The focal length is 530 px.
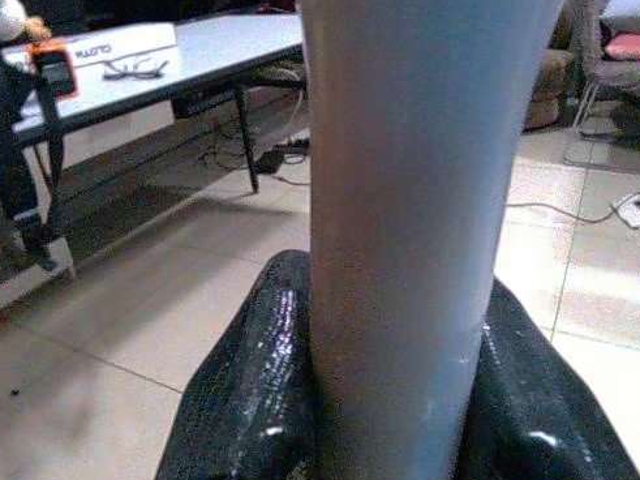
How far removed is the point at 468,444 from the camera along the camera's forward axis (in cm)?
6.4

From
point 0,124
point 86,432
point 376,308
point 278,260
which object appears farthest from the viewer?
point 86,432

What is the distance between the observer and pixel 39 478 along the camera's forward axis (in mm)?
902

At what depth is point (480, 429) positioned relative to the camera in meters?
0.061

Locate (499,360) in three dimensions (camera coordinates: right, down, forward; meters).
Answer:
(0.021, 0.014, 0.062)

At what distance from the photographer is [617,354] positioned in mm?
1007

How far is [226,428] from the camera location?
5.7 cm

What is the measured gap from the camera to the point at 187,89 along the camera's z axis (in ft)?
2.650

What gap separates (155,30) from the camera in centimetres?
110.9

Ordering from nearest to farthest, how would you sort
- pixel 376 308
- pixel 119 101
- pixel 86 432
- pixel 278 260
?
pixel 376 308, pixel 278 260, pixel 119 101, pixel 86 432

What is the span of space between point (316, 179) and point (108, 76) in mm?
921

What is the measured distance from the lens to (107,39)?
1035 millimetres

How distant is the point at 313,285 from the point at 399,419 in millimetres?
18

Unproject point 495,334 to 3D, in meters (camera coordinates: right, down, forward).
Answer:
(0.021, 0.012, 0.065)

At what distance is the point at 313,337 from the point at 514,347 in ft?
0.079

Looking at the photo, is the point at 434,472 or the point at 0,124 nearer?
the point at 434,472

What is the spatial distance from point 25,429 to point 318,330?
44.05 inches

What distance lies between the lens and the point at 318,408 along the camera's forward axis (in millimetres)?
66

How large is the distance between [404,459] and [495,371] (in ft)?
0.050

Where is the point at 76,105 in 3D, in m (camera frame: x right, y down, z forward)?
(-0.337, -0.186, 0.729)

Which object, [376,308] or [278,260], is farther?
[278,260]
